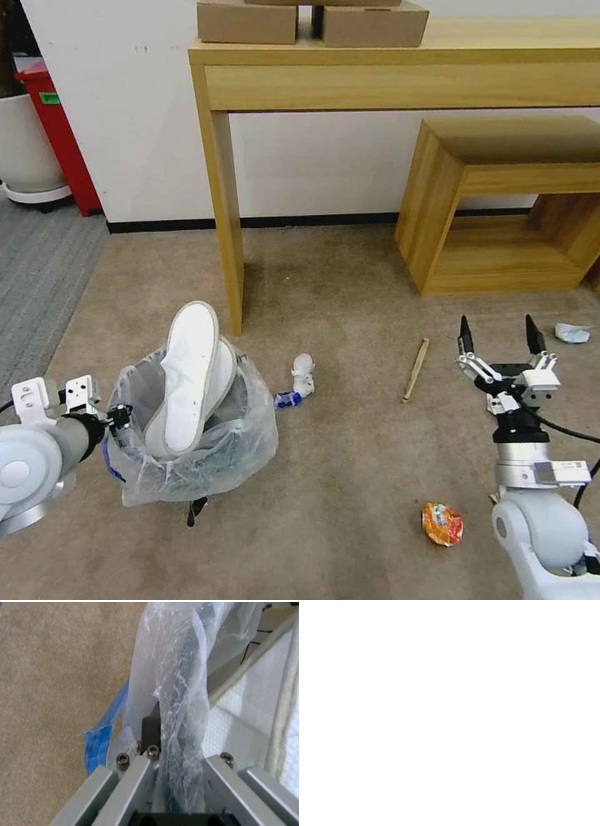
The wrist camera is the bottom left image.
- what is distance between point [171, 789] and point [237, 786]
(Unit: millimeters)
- 36 millimeters
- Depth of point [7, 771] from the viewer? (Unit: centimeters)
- 34.6 centimeters
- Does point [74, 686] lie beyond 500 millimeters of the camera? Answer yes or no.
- no
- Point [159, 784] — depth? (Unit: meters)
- 0.093 meters
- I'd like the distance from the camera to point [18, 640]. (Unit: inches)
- 16.4 inches
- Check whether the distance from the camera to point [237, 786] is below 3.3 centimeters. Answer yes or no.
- no
